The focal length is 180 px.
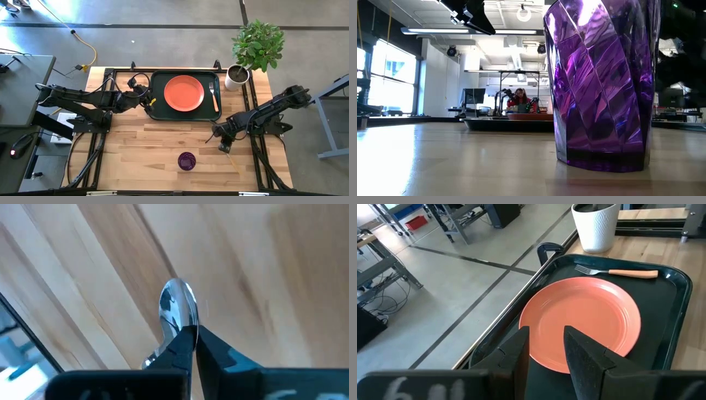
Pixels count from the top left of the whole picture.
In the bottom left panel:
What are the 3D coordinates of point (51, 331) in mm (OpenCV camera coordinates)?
(-157, 36, 219)

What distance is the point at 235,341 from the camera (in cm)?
12.1

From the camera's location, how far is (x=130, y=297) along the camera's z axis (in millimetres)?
140

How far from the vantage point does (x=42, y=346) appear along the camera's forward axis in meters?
0.244

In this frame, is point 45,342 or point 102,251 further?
point 45,342

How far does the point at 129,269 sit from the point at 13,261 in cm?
14.3

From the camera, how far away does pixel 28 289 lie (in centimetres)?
19.4

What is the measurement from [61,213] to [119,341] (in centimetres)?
11.7

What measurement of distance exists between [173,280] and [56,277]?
12.1 centimetres

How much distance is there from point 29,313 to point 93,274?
144 mm

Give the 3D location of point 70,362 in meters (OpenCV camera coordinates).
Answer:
(-0.146, 0.082, 0.239)

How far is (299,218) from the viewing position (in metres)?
0.078

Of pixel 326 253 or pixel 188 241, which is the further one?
pixel 188 241

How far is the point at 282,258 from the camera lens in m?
0.088

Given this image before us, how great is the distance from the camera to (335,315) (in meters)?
0.090

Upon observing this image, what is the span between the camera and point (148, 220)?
105 mm

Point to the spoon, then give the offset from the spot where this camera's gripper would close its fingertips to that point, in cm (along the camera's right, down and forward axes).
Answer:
(177, 310), offset (-1.1, -1.3, 1.1)

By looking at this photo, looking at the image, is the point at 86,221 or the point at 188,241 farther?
the point at 86,221
